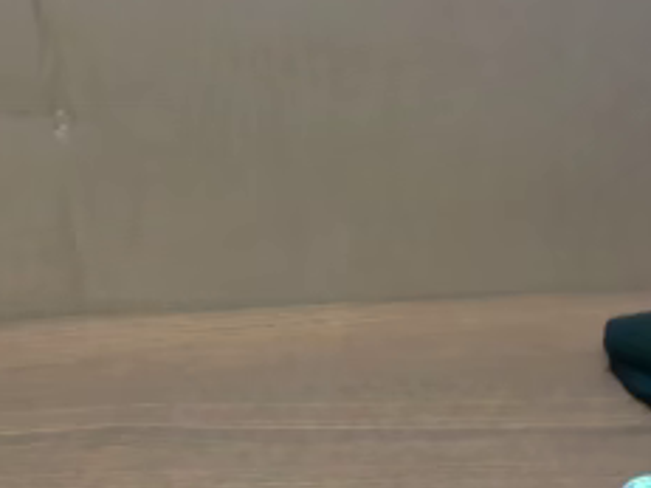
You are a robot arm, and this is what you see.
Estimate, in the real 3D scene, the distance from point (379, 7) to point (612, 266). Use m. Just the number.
0.232

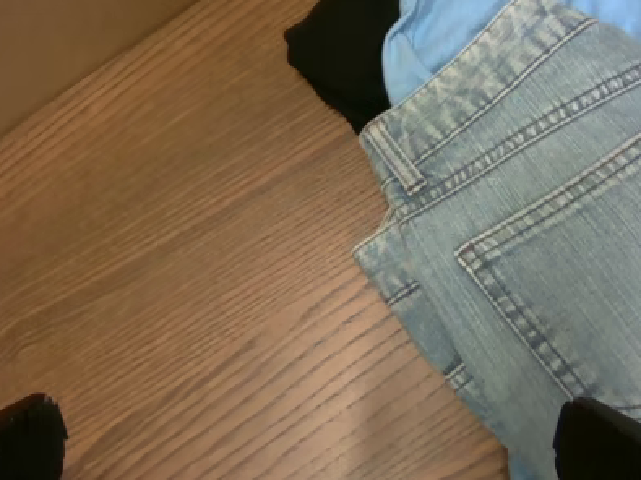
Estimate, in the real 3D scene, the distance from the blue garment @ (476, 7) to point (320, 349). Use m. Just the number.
0.224

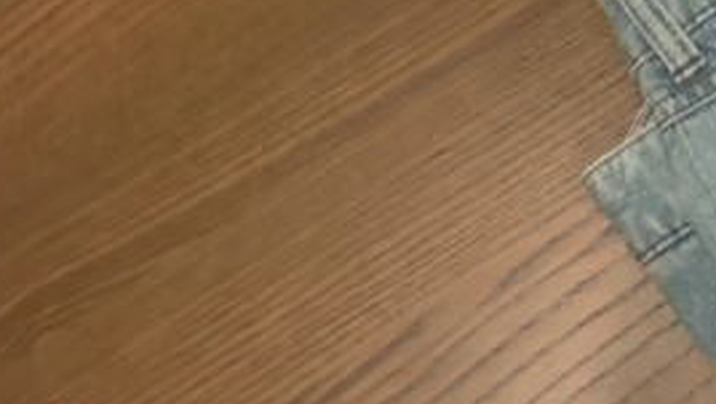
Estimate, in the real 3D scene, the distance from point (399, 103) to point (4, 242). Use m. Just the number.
0.193

